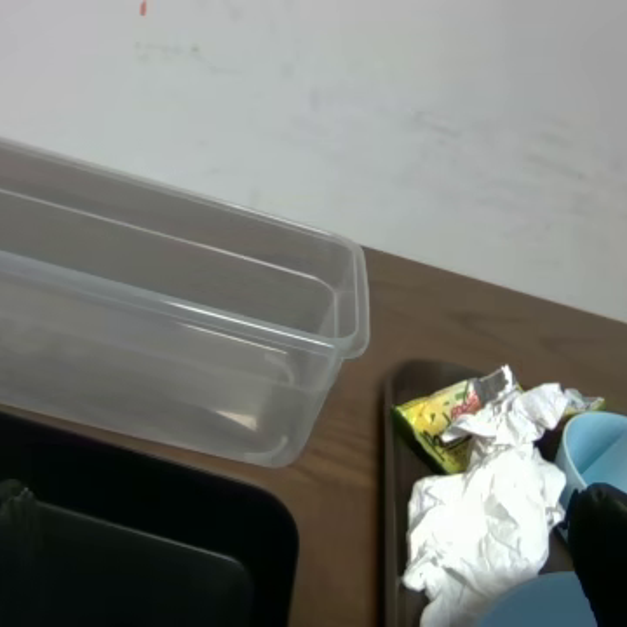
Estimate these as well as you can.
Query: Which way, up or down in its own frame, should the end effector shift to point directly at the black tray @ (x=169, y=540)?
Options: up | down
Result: down
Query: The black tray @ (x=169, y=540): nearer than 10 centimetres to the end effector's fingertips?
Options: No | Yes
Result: No
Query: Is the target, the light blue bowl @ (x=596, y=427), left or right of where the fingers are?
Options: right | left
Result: right
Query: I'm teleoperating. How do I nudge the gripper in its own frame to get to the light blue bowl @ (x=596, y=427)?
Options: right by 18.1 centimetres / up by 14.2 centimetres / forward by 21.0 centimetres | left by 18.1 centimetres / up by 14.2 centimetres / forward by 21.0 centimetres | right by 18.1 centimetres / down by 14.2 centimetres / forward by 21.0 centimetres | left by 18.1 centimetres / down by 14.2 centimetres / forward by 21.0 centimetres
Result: right by 18.1 centimetres / down by 14.2 centimetres / forward by 21.0 centimetres
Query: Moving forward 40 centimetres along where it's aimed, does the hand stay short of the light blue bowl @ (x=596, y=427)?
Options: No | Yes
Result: No
